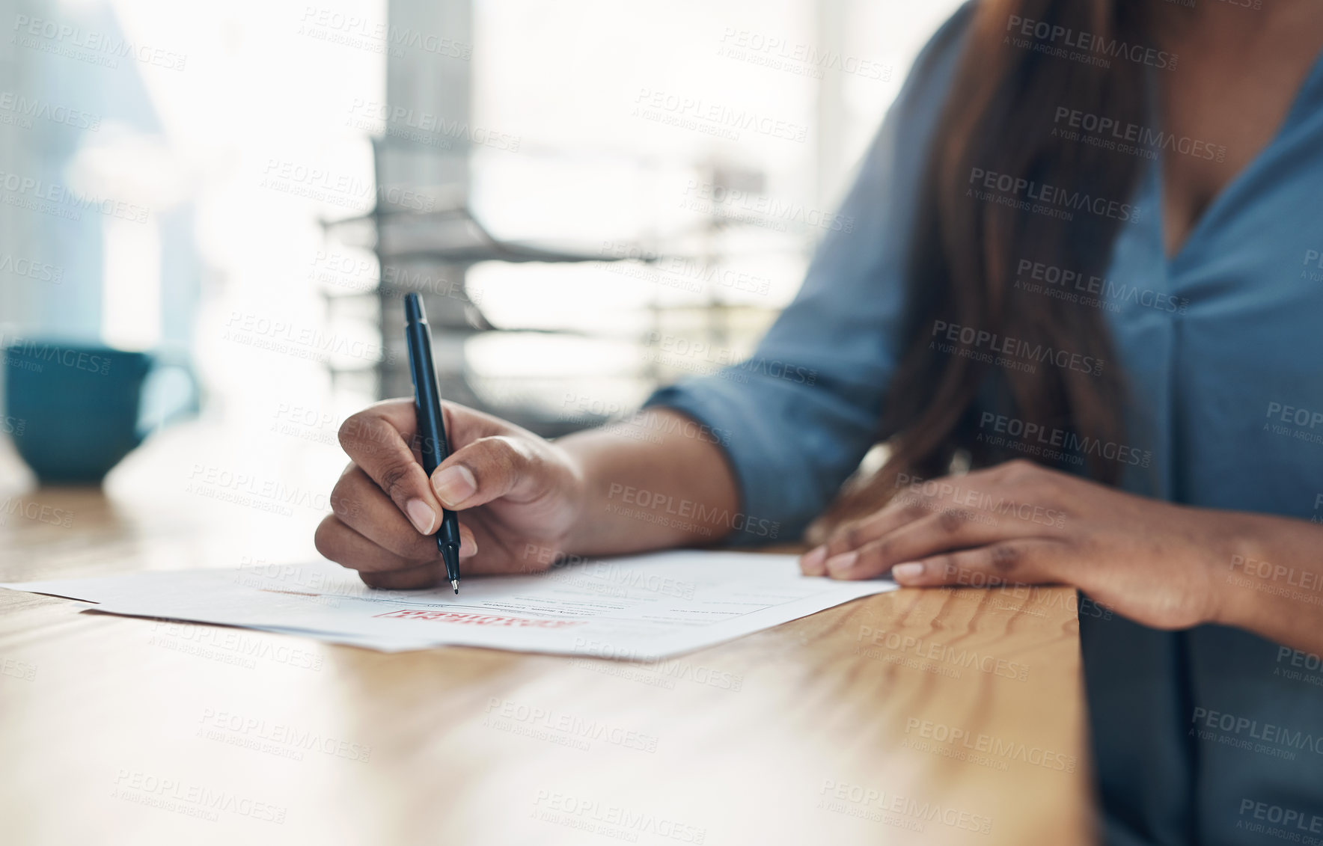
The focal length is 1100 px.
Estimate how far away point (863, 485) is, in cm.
65.8
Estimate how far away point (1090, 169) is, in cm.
65.3
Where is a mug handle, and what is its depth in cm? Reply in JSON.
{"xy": [167, 403], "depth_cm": 76.7}
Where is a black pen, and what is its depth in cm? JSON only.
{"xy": [432, 423], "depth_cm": 44.1}
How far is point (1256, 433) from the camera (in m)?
0.573
